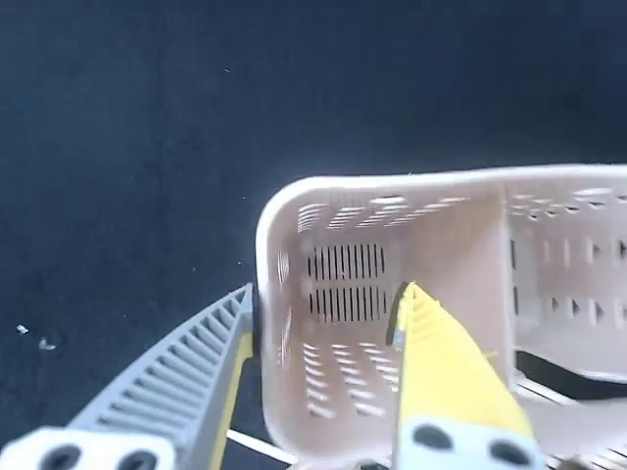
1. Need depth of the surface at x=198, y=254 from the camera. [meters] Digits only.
0.28
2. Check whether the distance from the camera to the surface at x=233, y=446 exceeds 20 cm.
Yes.
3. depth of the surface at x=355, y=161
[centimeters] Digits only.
28
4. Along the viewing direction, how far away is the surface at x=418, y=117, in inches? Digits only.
11
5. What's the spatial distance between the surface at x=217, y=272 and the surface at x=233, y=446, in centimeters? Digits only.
10
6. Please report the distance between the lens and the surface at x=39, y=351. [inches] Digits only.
11
